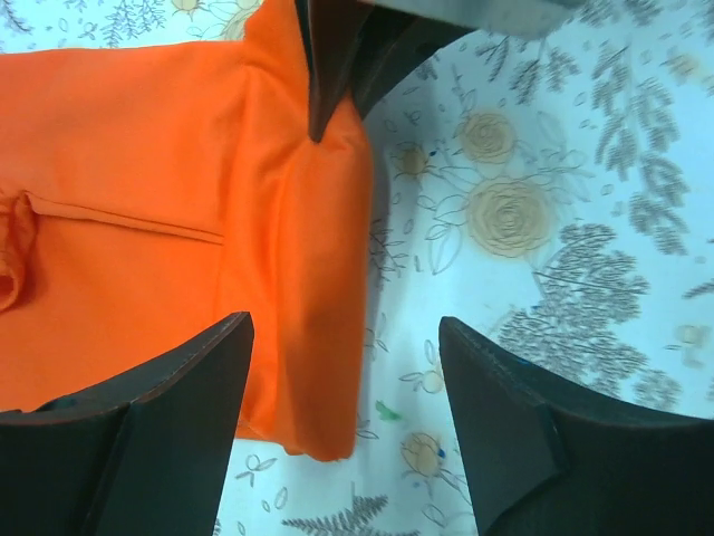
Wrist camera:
Relative to the jaws, the side-to-side position of the orange cloth at pixel <172, 201> is 8.9 cm to the left.
Projected onto the approach axis, the distance from the fingertips to the orange cloth at pixel <172, 201> comes to 8.7 cm.
